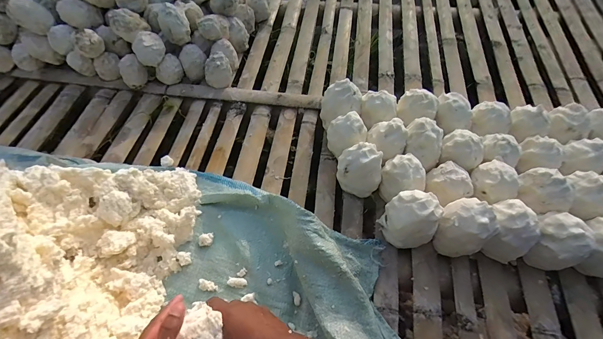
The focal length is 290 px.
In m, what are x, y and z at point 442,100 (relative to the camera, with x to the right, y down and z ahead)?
(0.298, -0.147, 0.624)

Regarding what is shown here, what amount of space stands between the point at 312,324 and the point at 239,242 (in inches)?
7.55

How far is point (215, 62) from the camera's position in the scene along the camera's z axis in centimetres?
72.0

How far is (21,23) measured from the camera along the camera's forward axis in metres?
0.695

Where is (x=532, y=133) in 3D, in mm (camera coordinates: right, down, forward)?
(474, -74, 603)

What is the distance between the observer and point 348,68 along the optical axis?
2.714 feet

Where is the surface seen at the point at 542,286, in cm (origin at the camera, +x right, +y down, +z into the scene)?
(43.0, 20.9, 52.4)

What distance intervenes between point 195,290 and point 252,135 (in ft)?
1.157

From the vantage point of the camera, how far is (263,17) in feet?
2.989

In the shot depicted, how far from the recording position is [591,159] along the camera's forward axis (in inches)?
22.41

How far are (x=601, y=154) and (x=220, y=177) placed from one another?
2.451 feet

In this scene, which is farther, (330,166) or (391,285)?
(330,166)

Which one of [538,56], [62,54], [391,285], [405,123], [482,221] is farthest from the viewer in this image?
[538,56]

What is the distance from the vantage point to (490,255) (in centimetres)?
53.2

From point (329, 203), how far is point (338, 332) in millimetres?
238

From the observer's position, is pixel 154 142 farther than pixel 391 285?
Yes

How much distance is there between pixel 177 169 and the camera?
2.058ft

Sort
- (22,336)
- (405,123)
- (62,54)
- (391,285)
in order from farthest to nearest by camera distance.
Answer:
(62,54) → (405,123) → (391,285) → (22,336)

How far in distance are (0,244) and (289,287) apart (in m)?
0.388

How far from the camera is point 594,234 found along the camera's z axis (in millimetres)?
473

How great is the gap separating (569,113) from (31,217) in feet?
3.337

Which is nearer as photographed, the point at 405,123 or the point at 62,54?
the point at 405,123

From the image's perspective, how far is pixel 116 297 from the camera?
479 millimetres
